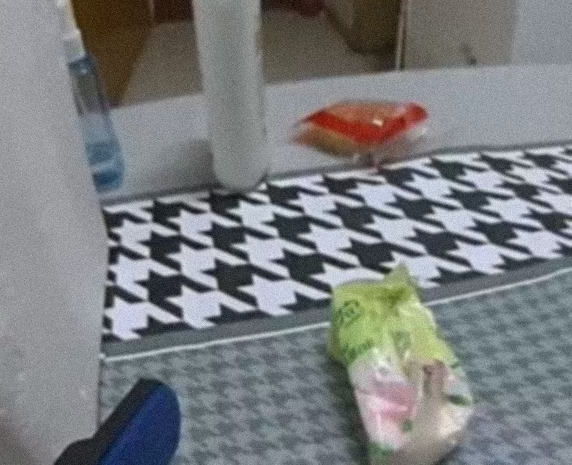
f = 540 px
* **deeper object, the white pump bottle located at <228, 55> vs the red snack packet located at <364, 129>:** The red snack packet.
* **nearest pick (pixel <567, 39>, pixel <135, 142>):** Pixel <135, 142>.
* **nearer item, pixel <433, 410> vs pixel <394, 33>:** Pixel <433, 410>.
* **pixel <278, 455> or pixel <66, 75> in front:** Pixel <278, 455>.
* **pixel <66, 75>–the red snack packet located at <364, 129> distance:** 7.6 in.
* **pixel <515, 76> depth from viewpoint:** 18.4 in.
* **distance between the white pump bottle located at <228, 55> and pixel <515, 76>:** 12.5 in.
